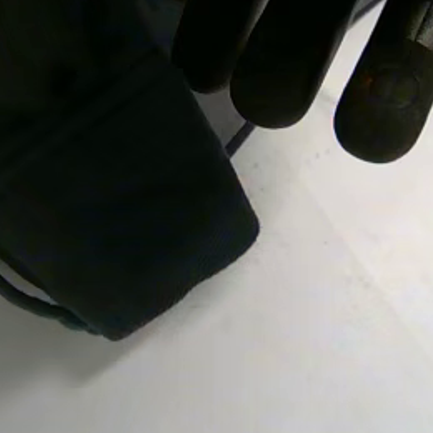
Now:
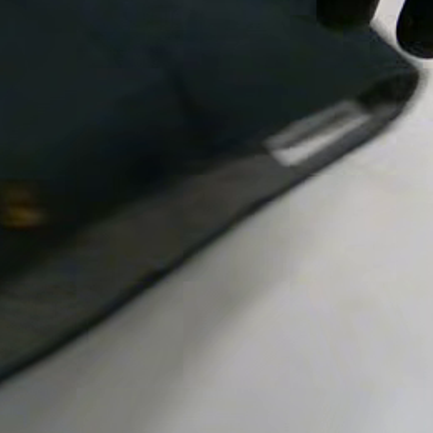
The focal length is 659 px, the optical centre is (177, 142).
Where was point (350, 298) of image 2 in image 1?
[346, 280]
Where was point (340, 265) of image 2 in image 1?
[335, 235]
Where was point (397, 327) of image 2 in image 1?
[400, 322]
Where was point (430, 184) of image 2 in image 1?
out of view
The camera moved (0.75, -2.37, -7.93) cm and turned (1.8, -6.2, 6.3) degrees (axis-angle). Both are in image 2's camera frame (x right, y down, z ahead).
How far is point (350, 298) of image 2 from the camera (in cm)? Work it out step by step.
Match in image 1: (346, 280)
Lens distortion: small
With the camera's turn undone = (346, 280) rotated by (-1.8, 6.2, -6.3) degrees = (442, 283)
Disparity in x = 442 − 350 = 92 px
Pixels from centre = 442 − 177 = 265 px
Depth = (focal length × move right − pixels from centre × move ahead) / disparity = (659 × 0.75 − 265 × (-7.93)) / 92 = (494.25 − (-2101.45)) / 92 = 2595.7 / 92 = 28.2 cm
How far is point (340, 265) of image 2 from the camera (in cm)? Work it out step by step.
Match in image 1: (335, 235)
Lens distortion: small
With the camera's turn undone = (335, 235) rotated by (-1.8, 6.2, -6.3) degrees = (424, 237)
Disparity in x = 424 − 340 = 84 px
Pixels from centre = 424 − 177 = 247 px
Depth = (focal length × move right − pixels from centre × move ahead) / disparity = (659 × 0.75 − 247 × (-7.93)) / 84 = (494.25 − (-1958.71)) / 84 = 2452.96 / 84 = 29.2 cm
